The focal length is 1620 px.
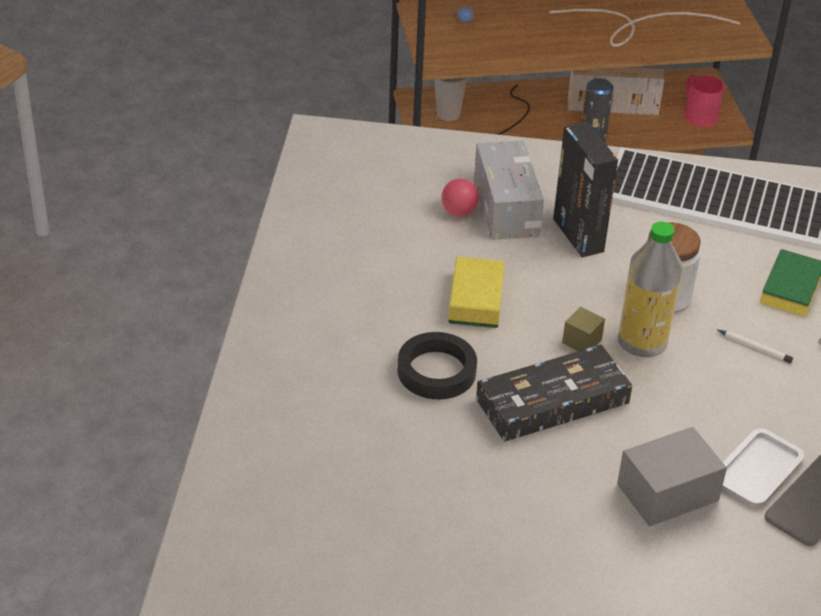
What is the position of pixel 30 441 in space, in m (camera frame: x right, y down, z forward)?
(-0.751, 0.263, 3.198)

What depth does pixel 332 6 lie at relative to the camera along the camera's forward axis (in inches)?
174.56

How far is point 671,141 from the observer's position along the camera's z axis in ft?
10.79

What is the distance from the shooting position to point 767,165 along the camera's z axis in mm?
2571

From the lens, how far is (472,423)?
2128 millimetres

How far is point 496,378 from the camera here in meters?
2.14

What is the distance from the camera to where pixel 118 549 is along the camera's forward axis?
3006 millimetres

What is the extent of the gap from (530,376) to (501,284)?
188mm

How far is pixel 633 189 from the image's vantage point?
8.166 feet

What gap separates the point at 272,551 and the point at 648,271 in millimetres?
617

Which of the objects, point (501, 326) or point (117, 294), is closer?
point (501, 326)

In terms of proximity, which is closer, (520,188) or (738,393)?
(738,393)

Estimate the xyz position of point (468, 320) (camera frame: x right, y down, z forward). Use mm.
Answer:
(81, 17, 2260)

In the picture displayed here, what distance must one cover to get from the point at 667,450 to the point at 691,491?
0.193 ft

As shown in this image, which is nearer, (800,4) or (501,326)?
(501,326)

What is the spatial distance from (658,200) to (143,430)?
1257 millimetres

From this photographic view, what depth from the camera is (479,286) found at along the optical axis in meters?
2.28
